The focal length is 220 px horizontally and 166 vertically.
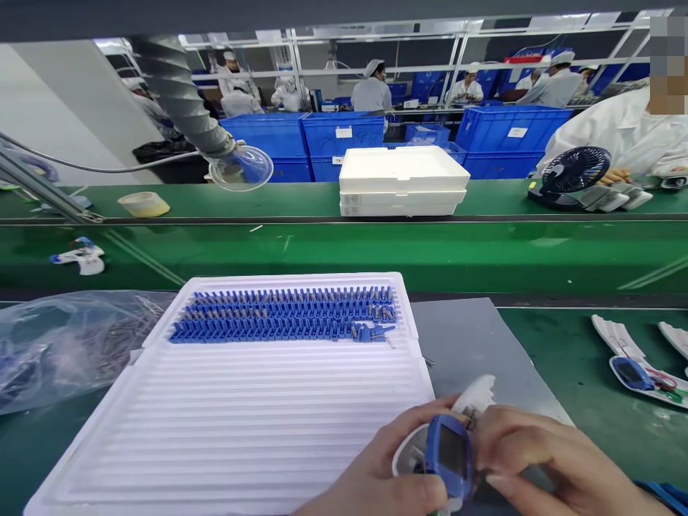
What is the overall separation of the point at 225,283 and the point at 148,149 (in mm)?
2257

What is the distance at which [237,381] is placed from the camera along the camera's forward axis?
298 mm

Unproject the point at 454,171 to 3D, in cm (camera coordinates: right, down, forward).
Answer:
(28.9, -29.9, 57.5)

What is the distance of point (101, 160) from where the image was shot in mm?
1612

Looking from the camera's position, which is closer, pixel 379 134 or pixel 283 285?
pixel 283 285

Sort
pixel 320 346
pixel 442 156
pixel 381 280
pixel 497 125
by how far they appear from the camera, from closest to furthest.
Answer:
pixel 320 346 < pixel 381 280 < pixel 442 156 < pixel 497 125

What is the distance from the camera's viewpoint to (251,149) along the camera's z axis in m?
0.630

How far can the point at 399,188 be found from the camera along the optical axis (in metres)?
0.579

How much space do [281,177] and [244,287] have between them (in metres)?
1.742

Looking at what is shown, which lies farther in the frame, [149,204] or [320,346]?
[149,204]

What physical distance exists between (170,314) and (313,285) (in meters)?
0.233

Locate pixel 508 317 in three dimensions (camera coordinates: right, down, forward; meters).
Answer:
(0.284, 0.137, 0.368)

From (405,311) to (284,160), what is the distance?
1822 millimetres

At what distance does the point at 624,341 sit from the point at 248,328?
571mm

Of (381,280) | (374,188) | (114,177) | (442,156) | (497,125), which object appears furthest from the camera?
(114,177)

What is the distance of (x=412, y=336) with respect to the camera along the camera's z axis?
304 mm

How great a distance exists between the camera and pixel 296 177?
1.849 metres

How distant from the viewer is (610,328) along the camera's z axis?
0.336m

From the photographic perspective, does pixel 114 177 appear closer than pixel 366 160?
No

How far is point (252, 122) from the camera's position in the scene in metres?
1.467

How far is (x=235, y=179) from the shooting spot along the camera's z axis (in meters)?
1.735

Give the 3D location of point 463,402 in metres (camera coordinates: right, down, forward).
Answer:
(0.103, 0.167, 0.185)

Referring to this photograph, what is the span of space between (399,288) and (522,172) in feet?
7.072
